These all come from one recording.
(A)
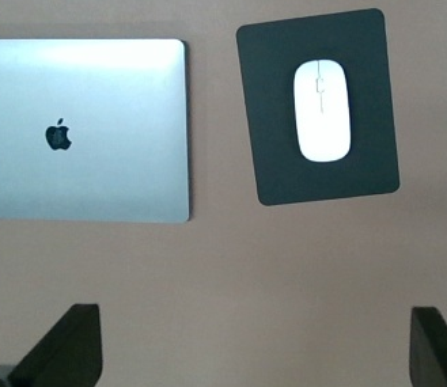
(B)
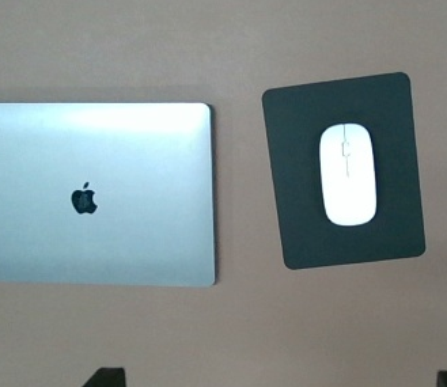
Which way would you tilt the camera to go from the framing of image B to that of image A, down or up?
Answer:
Down.
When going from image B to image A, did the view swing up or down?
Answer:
Down.
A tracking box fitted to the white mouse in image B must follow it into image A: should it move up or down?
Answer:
Up.
